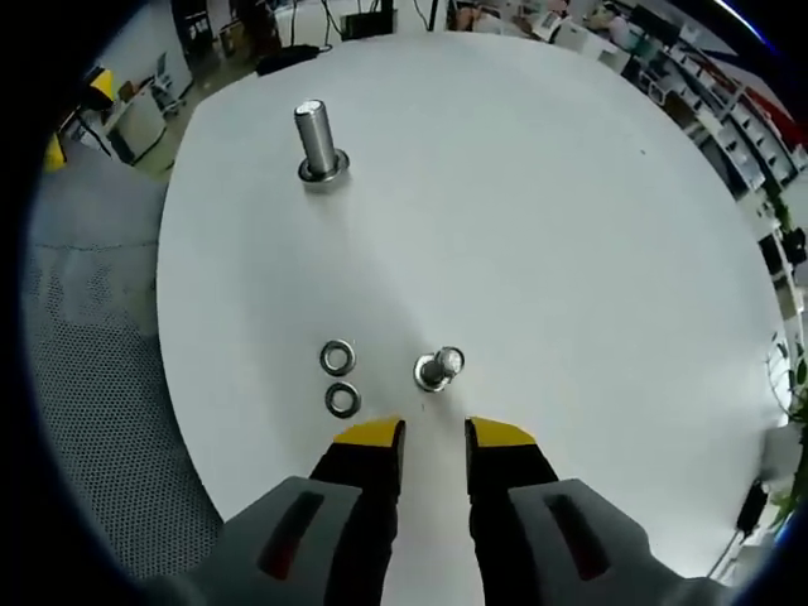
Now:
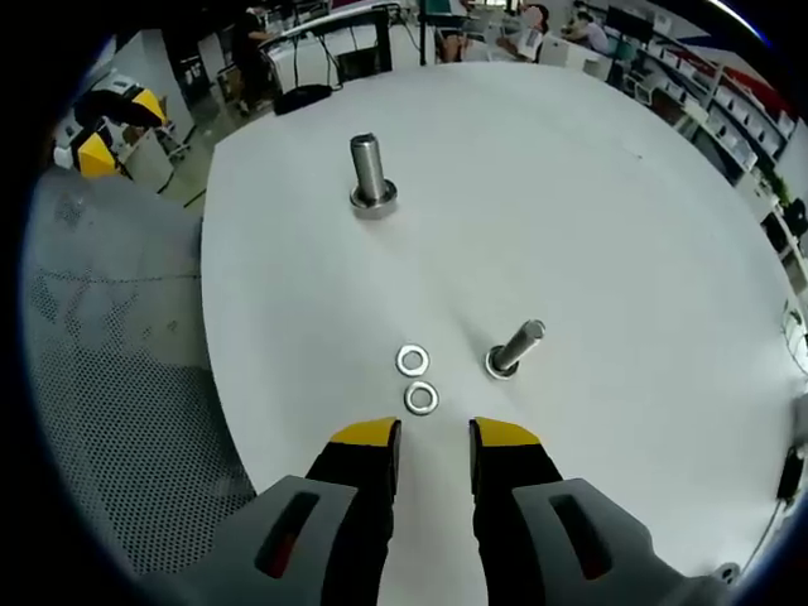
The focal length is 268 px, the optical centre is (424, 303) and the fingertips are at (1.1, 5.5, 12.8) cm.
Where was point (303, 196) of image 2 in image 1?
[259, 164]
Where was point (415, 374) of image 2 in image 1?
[339, 373]
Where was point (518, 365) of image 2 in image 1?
[445, 380]
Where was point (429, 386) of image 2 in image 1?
[352, 387]
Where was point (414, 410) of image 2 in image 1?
[336, 412]
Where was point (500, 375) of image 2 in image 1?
[429, 386]
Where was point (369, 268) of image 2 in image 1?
[307, 249]
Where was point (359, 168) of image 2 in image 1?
[305, 139]
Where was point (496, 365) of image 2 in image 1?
[425, 375]
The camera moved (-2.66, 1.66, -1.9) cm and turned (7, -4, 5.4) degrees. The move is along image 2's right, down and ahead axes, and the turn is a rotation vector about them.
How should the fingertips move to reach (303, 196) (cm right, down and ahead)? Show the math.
In image 1: (259, 164)
Lens distortion: too large to triangulate
Depth ≈ 22.5 cm
Right of the camera ≈ -11.7 cm
Down from the camera ≈ -10.3 cm
From the fingertips = (right, down, depth) - fingertips = (-11.7, -10.3, 22.5) - (1.1, 5.5, 12.8) = (-12.8, -15.8, 9.7) cm
Between the fingers? no
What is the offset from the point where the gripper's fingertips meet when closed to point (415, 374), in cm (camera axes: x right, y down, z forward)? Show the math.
In image 1: (339, 373)
Lens distortion: too large to triangulate
Depth ≈ 15.1 cm
Right of the camera = (x - centre x) · depth / focal length = (415 - 424) · 15.1 / 268 = -0.5 cm
Down from the camera = (y - centre y) · depth / focal length = (374 - 303) · 15.1 / 268 = 4.0 cm
From the fingertips = (right, down, depth) - fingertips = (-0.5, 4.0, 15.1) - (1.1, 5.5, 12.8) = (-1.6, -1.5, 2.3) cm
Between the fingers? no
